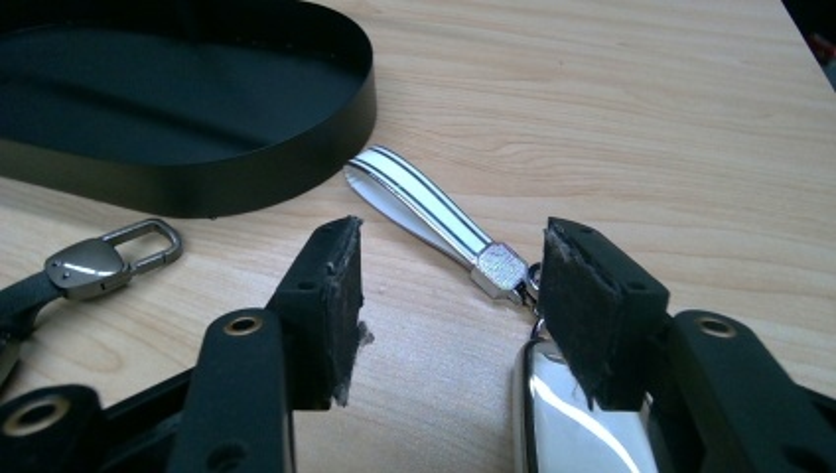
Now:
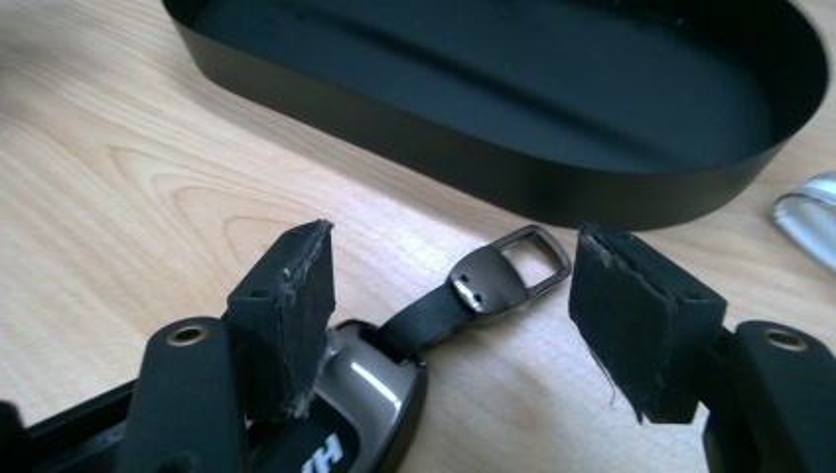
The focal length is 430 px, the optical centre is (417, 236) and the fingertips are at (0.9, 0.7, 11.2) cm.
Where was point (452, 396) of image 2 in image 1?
[50, 359]
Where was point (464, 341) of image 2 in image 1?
[71, 315]
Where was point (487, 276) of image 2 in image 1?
[84, 260]
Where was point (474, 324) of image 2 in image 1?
[76, 299]
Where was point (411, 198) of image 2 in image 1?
[68, 217]
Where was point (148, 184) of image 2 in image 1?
out of view
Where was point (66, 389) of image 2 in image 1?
out of view
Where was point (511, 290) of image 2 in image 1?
[107, 267]
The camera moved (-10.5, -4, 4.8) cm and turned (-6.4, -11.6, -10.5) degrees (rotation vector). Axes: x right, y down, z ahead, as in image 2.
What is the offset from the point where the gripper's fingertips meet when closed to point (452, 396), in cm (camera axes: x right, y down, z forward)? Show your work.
In image 1: (50, 359)
Lens distortion: small
With the camera's turn undone = (50, 359) rotated by (6.4, 11.6, 10.5) degrees = (175, 245)
Shift in x = 175 - 452 = -277 px
Pixels from centre = 175 - 417 = -242 px
Depth = (focal length * move right - pixels from centre * move ahead) / shift = (430 * (-10.5) - (-242) * 4.8) / (-277) = (-4515 - (-1161.6)) / (-277) = -3353.4 / (-277) = 12.1 cm
Right of the camera = (x - centre x) * depth / focal length = (452 - 417) * 12.1 / 430 = 1.0 cm
Down from the camera = (y - centre y) * depth / focal length = (396 - 236) * 12.1 / 430 = 4.5 cm
From the fingertips = (right, down, depth) - fingertips = (1.0, 4.5, 12.1) - (0.9, 0.7, 11.2) = (0.1, 3.8, 0.9) cm
Between the fingers? no
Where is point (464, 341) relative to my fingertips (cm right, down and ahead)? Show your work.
In image 1: (71, 315)
Lens distortion: small
With the camera's turn undone = (71, 315) rotated by (6.4, 11.6, 10.5) degrees = (194, 211)
Shift in x = 194 - 464 = -270 px
Pixels from centre = 194 - 417 = -223 px
Depth = (focal length * move right - pixels from centre * move ahead) / shift = (430 * (-10.5) - (-223) * 4.8) / (-270) = (-4515 - (-1070.4)) / (-270) = -3444.6 / (-270) = 12.8 cm
Right of the camera = (x - centre x) * depth / focal length = (464 - 417) * 12.8 / 430 = 1.4 cm
Down from the camera = (y - centre y) * depth / focal length = (341 - 236) * 12.8 / 430 = 3.1 cm
From the fingertips = (right, down, depth) - fingertips = (1.4, 3.1, 12.8) - (0.9, 0.7, 11.2) = (0.5, 2.4, 1.6) cm
Between the fingers? no
